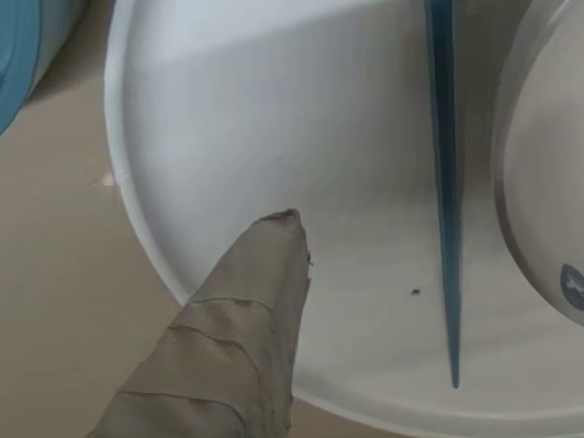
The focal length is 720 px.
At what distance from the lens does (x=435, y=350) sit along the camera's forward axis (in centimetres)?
26.4

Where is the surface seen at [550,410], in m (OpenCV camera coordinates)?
(0.105, 0.078, 0.275)

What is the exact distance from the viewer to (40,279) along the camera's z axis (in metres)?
0.27

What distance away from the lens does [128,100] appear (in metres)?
0.21

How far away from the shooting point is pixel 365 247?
0.24 meters

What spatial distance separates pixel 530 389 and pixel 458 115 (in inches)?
4.92

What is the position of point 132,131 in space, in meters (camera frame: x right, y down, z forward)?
(-0.042, -0.024, 0.213)

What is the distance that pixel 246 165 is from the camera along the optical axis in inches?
8.85

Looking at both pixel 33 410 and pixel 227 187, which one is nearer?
pixel 227 187

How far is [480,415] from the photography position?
279 millimetres

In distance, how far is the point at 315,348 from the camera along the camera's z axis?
10.53 inches

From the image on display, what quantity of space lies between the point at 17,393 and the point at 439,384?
16.8 centimetres

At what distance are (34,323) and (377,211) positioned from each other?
13.6cm

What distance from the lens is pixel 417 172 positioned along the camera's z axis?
220 mm

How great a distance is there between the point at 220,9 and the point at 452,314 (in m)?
0.13

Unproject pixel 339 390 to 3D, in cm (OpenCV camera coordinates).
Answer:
(1.9, 6.7, 27.7)

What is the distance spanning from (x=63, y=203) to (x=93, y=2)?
0.231ft

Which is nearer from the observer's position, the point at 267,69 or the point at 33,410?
the point at 267,69

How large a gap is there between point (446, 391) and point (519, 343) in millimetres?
37

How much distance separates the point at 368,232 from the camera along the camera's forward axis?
0.774 ft
